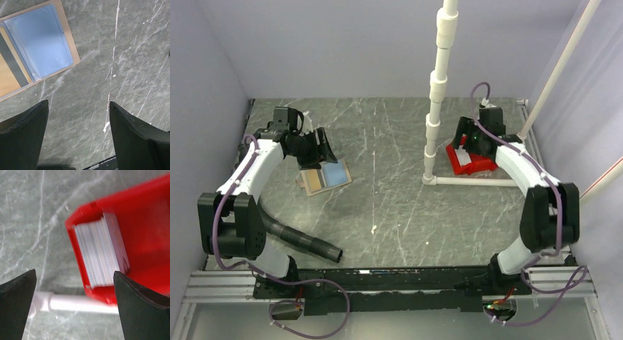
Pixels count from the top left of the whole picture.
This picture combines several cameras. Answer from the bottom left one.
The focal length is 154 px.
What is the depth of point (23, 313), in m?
0.12
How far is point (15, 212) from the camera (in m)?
0.29
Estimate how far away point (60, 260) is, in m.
0.28
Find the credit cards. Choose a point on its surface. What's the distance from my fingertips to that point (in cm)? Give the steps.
Where the fingertips would meet: at (73, 273), depth ≈ 14.9 cm
Credit cards: at (102, 253), depth ≈ 19.9 cm
Ahead = object depth − fingertip depth = 19.9 − 14.9 = 5.0 cm
Right of the fingertips ≈ 3.5 cm
Down from the fingertips ≈ -2.0 cm
Total distance = √(ahead² + right² + down²) = √(5.0² + 3.5² + (-2.0)²) = 6.4 cm
